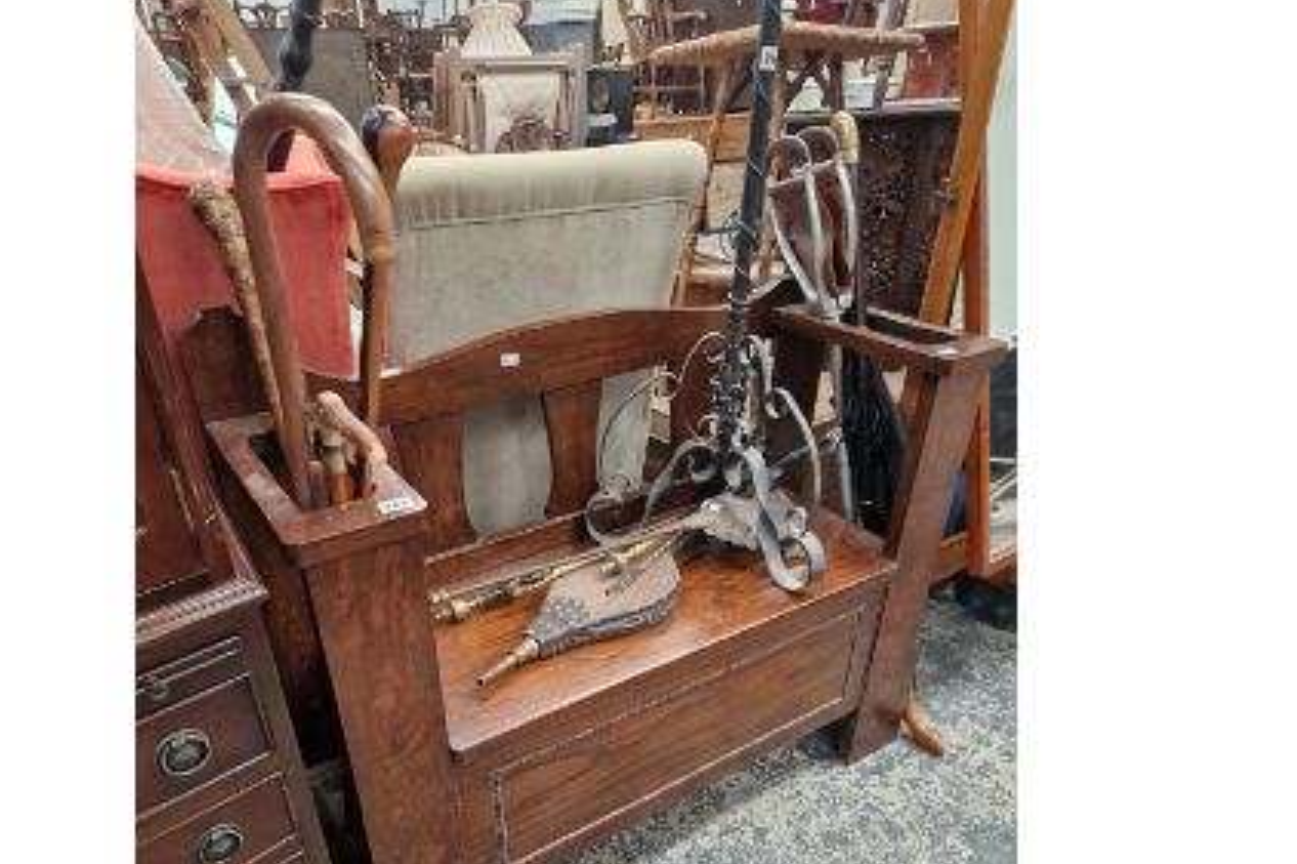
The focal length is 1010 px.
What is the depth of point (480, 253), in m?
1.633
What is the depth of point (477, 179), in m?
1.550
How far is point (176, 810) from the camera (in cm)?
118.0
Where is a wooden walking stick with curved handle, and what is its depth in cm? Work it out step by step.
Position in the image: (272, 262)
Edge pixels: (302, 96), (311, 505)
Size in pixels = √((311 − 302)² + (505 − 96)²) = 409 px
Physical size ≈ 41.2 cm
Distance = focal length × physical size / size in pixels = 1010 × 41.2 / 409 = 101.7 cm
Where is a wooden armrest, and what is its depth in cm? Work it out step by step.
Position in the image: (895, 339)
Edge pixels: (769, 318), (1000, 358)
Size in pixels = √((1000 − 769)² + (358 − 318)²) = 234 px
Physical size ≈ 40.2 cm
Distance = focal length × physical size / size in pixels = 1010 × 40.2 / 234 = 173.5 cm
